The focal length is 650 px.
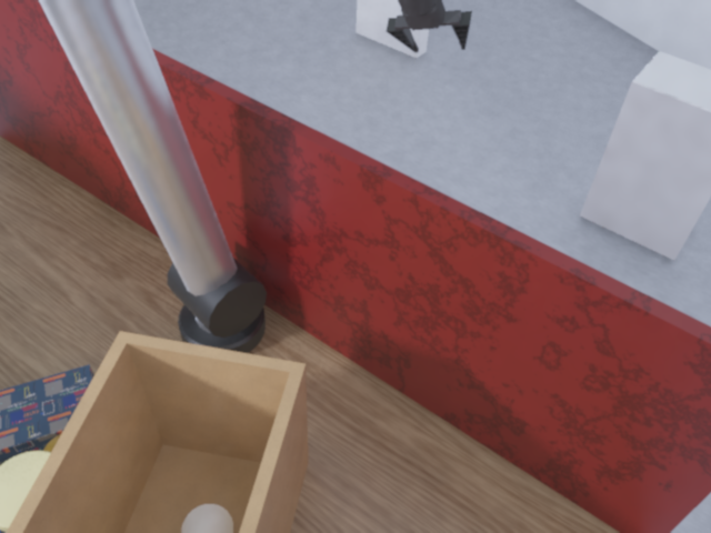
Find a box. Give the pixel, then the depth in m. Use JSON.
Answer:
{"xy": [11, 421], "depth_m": 0.828}

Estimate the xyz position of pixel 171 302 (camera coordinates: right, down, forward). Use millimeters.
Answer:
(-281, 55, 1013)

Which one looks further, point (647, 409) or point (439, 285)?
point (439, 285)

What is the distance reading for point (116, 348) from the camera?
68.5cm

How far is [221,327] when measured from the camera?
2.905 feet

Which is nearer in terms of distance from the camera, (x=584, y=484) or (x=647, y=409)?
(x=647, y=409)

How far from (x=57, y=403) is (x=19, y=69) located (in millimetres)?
552

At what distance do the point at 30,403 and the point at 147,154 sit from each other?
0.39m

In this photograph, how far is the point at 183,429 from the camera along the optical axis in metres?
0.81

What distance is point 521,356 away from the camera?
71.0 cm

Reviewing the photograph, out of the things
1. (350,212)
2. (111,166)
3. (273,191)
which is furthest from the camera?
(111,166)

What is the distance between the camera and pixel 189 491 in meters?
0.81

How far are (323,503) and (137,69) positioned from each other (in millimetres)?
536

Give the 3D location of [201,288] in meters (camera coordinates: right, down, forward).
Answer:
(-0.198, 0.028, 0.851)

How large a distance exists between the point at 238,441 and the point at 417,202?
37.2 cm

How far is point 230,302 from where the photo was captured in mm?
868

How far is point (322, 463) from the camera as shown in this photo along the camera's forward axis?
83.9 centimetres

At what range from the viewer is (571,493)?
80.2 centimetres
